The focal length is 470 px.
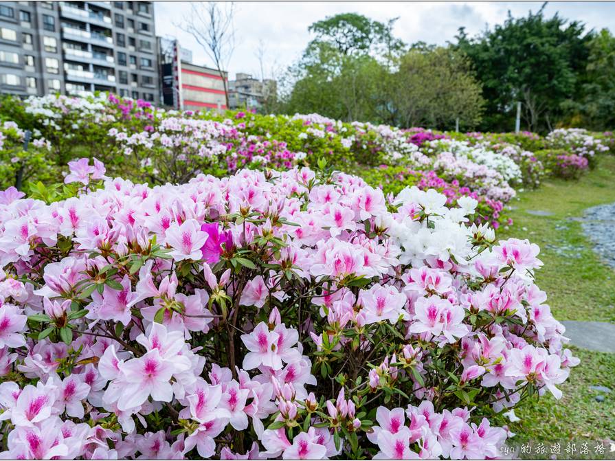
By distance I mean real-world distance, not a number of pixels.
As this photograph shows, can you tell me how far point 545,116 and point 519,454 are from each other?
34312mm

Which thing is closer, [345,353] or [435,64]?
[345,353]

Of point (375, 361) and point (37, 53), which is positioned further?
point (37, 53)

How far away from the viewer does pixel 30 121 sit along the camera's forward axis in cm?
763

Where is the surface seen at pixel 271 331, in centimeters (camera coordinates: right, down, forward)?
(-9, 26, 123)

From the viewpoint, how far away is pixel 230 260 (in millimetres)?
1146

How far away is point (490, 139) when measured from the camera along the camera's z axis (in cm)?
1357

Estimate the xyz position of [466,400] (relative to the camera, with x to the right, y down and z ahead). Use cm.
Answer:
(41, 44, 121)

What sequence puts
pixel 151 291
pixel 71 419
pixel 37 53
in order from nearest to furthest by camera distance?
pixel 151 291 → pixel 71 419 → pixel 37 53

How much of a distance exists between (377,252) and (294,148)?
5.73 metres

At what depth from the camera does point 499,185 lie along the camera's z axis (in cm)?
845

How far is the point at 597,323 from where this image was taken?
365 centimetres

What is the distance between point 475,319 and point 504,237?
5099mm

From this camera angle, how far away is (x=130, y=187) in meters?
1.63

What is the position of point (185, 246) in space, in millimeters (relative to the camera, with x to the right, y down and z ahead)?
(-288, 37, 1120)

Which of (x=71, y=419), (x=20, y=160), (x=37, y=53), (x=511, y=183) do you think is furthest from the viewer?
(x=37, y=53)

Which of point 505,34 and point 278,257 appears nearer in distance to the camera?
point 278,257

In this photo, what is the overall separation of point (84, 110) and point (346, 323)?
6931 mm

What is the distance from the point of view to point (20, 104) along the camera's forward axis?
25.9ft

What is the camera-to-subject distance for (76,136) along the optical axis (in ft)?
23.0

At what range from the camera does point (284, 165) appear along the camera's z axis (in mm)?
5081

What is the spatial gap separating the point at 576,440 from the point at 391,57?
2389 centimetres

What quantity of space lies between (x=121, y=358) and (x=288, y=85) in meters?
24.5
